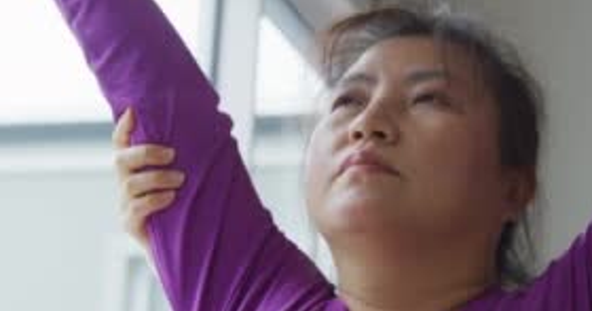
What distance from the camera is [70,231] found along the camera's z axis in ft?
6.71

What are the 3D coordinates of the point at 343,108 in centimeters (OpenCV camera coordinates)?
(3, -3, 86)

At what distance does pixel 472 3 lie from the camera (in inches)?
121

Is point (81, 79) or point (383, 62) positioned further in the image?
point (81, 79)

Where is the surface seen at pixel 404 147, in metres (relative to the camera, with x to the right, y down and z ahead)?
(0.07, -0.01, 0.80)

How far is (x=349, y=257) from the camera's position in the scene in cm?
81

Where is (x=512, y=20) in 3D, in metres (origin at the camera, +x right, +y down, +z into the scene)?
(0.55, -0.34, 3.06)

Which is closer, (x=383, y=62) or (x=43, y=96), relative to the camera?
(x=383, y=62)

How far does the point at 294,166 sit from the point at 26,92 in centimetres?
75

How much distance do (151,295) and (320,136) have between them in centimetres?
125

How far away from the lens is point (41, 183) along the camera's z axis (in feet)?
6.50

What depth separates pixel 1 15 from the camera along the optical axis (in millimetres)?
1629

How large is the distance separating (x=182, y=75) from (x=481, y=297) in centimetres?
26

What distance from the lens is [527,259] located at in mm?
1008

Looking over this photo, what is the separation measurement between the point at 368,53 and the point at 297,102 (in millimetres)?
1500

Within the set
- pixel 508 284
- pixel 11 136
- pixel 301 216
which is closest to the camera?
pixel 508 284

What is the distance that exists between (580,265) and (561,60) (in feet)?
7.72

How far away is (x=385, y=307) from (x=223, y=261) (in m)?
0.12

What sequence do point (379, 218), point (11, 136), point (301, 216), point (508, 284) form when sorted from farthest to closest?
1. point (301, 216)
2. point (11, 136)
3. point (508, 284)
4. point (379, 218)

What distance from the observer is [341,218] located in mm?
782

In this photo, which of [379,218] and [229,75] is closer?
[379,218]

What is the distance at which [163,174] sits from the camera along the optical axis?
84cm

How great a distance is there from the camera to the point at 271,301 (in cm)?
82
